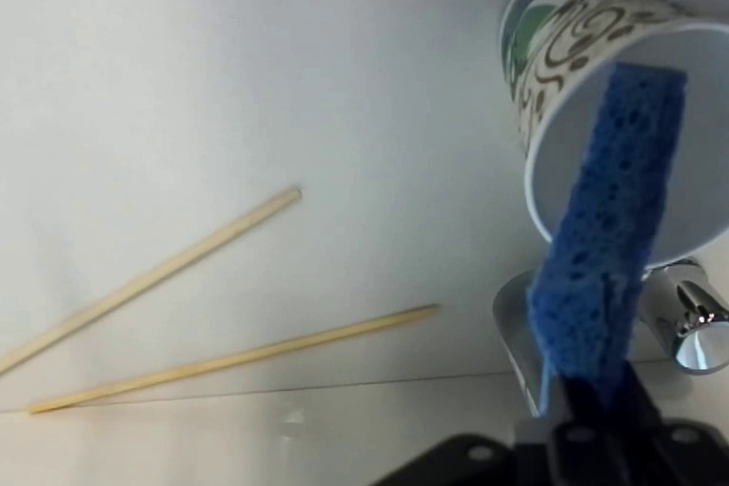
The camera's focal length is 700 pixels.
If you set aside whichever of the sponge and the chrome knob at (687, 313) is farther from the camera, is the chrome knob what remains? no
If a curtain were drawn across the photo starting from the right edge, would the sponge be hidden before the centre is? yes
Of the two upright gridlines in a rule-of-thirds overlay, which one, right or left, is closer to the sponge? right
